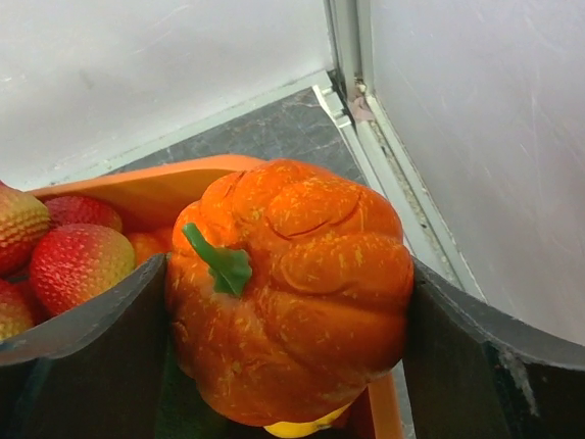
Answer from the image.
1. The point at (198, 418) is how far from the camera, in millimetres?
Looks like 154 mm.
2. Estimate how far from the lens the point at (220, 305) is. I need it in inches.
4.4 in from the camera.
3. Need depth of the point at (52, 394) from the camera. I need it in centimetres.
Roughly 6.8 cm from the viewpoint.
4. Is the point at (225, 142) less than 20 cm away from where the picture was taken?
No
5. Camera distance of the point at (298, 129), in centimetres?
About 39.1 cm from the camera.
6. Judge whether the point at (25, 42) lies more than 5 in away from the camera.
Yes
